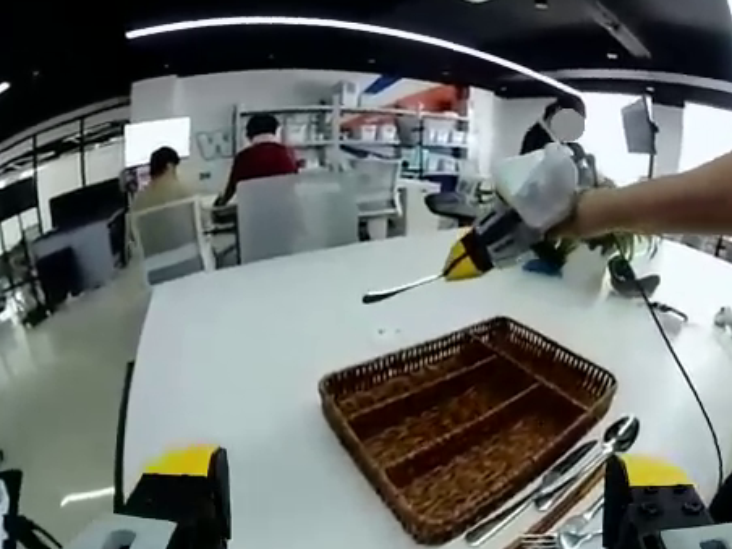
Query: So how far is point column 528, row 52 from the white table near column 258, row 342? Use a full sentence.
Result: Going straight from point column 528, row 52 to the white table near column 258, row 342 covers 5.475 m.
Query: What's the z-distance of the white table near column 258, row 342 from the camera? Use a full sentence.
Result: The z-distance from the camera to the white table near column 258, row 342 is 0.607 m.
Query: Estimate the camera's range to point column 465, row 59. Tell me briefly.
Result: The scene depth at point column 465, row 59 is 4.887 m.
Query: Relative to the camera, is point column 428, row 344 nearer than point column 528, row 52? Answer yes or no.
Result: yes
